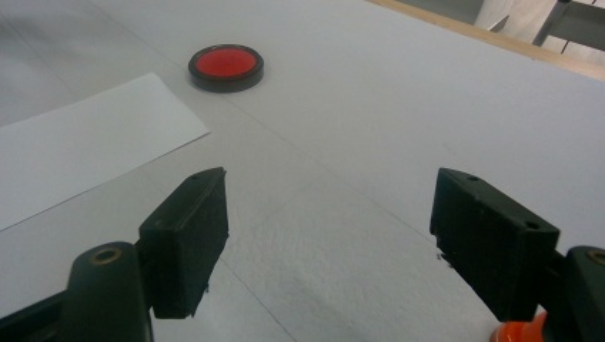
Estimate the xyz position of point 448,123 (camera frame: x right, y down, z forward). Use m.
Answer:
(0.122, -0.040, 0.258)

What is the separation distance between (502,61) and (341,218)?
0.949 ft

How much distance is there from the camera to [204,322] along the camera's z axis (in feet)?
0.476

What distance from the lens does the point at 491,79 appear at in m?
0.312

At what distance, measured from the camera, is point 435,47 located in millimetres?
354

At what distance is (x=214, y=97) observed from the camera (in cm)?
27.0

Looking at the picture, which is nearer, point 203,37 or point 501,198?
point 501,198

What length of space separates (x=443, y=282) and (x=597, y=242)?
4.16 inches

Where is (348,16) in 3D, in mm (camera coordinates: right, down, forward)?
(62, -204, 409)

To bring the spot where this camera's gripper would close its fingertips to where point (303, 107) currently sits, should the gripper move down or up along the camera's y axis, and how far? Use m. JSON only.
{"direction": "up", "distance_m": 0.060}

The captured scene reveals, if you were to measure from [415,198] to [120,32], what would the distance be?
36.5 cm

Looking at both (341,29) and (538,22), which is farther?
(538,22)

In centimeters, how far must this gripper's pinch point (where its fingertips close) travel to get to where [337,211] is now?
8.3

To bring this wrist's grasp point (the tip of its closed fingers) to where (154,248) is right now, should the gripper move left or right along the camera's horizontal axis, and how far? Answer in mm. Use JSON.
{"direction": "left", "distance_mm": 40}

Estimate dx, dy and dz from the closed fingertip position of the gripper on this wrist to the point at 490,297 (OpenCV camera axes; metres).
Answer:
(0.037, 0.024, -0.037)

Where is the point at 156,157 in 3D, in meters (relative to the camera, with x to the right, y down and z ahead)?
(-0.102, -0.009, 0.217)

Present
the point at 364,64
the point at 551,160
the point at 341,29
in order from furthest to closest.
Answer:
the point at 341,29 → the point at 364,64 → the point at 551,160

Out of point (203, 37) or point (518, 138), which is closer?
point (518, 138)

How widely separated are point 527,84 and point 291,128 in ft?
0.808

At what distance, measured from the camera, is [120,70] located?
295 mm

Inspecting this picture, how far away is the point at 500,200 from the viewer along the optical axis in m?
0.078

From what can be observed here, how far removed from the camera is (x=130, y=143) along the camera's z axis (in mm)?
226

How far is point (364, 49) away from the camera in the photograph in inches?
13.59

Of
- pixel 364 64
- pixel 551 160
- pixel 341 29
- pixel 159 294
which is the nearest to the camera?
pixel 159 294

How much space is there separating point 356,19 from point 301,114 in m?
0.223

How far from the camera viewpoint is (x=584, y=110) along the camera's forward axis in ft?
0.919
